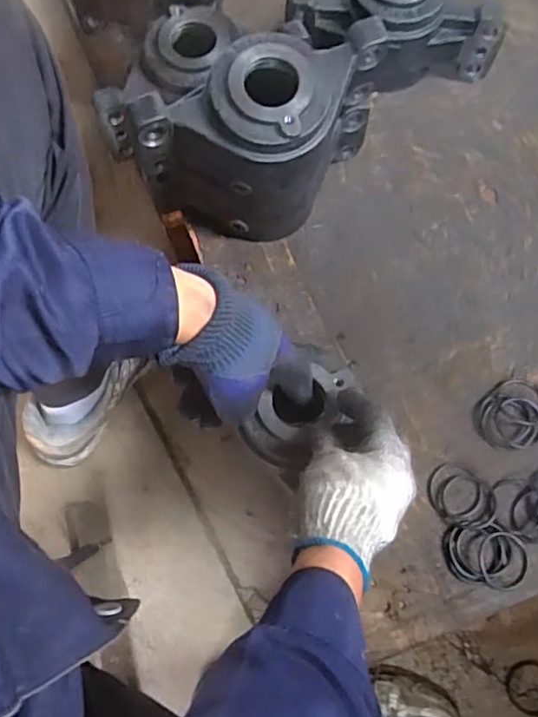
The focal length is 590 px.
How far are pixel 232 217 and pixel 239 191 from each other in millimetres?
52

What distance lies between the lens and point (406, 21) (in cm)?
64.1

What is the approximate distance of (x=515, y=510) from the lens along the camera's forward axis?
22.32 inches

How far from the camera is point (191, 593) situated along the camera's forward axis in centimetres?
65.5

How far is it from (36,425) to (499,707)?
0.58 m

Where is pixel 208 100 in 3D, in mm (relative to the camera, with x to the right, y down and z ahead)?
(-52, -219, 513)

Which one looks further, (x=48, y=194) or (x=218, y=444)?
(x=218, y=444)

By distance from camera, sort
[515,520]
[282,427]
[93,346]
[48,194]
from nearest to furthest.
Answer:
[93,346]
[48,194]
[282,427]
[515,520]

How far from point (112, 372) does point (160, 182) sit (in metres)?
0.20

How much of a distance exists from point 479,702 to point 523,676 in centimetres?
5.7

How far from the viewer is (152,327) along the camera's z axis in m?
0.32

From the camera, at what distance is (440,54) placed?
0.68 m

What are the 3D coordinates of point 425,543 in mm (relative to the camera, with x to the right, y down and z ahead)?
(149, 177, 558)

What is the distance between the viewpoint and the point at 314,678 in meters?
0.28

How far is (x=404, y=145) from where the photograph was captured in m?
0.70

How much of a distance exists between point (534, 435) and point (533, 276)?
0.576 ft

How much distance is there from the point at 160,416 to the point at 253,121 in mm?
357

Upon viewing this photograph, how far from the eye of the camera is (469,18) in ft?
2.14

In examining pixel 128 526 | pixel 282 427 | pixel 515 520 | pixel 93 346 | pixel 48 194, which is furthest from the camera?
pixel 128 526

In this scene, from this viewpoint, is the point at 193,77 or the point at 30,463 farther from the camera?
the point at 30,463

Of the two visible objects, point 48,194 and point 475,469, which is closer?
point 48,194

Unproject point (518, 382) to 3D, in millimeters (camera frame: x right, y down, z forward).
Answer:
(254, 25, 609)

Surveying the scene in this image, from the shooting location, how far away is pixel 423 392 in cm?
61.5
